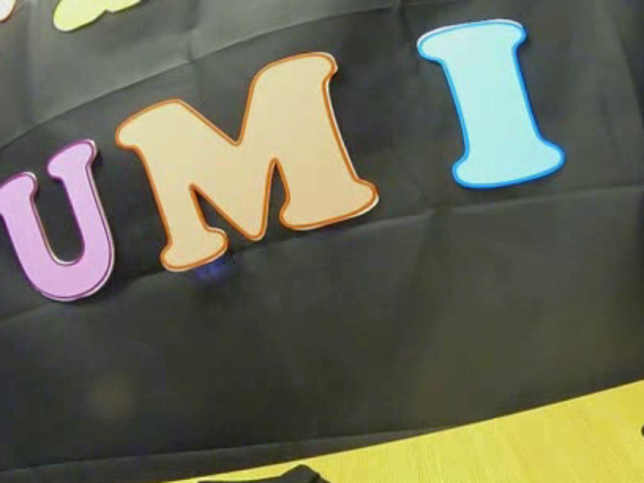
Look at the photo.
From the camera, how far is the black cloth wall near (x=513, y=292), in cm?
Around 72 centimetres.
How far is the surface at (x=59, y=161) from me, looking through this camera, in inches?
It's roughly 34 inches from the lens.
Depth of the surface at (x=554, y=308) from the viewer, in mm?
The camera is 702 millimetres from the surface at (x=554, y=308).
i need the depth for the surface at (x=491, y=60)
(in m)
0.71 metres, roughly.
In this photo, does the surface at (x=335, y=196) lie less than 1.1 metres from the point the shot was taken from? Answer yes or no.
Yes.
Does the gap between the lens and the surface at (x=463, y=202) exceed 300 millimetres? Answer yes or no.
Yes.
